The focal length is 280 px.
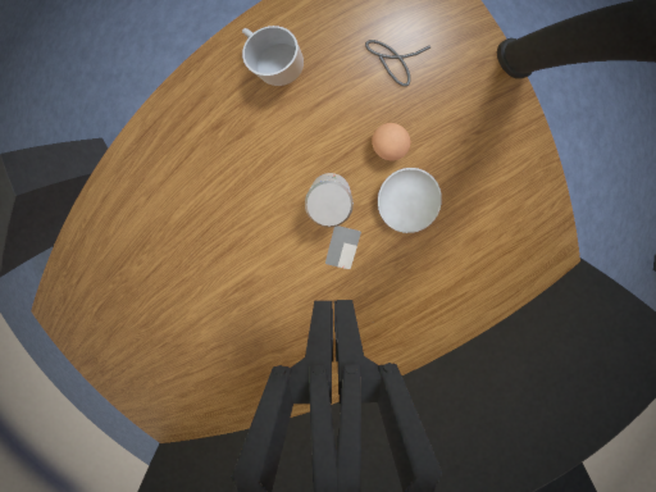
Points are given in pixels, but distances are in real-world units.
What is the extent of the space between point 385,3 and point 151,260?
763 millimetres

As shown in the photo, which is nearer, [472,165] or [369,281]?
[472,165]

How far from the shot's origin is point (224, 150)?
0.486 metres

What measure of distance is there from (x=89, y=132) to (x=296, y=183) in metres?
1.423

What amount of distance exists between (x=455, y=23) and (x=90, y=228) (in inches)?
39.27

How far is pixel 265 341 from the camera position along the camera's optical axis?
651 millimetres

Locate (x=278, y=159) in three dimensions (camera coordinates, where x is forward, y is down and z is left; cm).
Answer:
(49.2, -16.2, 9.2)

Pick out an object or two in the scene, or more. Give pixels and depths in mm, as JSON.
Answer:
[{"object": "ball", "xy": [391, 141], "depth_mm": 413}, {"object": "bowl", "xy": [409, 200], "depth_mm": 509}, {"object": "card", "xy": [342, 247], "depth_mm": 552}, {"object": "can", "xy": [329, 200], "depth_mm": 408}, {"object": "mug", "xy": [273, 55], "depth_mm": 415}]

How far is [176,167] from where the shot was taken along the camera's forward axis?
0.498m

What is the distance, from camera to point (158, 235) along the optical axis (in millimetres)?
555

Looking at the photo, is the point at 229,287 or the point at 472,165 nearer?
the point at 472,165

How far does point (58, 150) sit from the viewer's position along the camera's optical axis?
722 millimetres

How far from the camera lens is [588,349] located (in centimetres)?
37.0

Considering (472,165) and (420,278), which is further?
(420,278)

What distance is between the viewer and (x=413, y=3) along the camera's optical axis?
365 millimetres

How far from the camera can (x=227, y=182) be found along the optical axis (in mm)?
510

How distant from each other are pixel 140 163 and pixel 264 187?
0.304 meters

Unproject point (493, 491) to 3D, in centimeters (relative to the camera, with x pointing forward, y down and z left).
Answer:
(28.7, 44.1, -29.8)
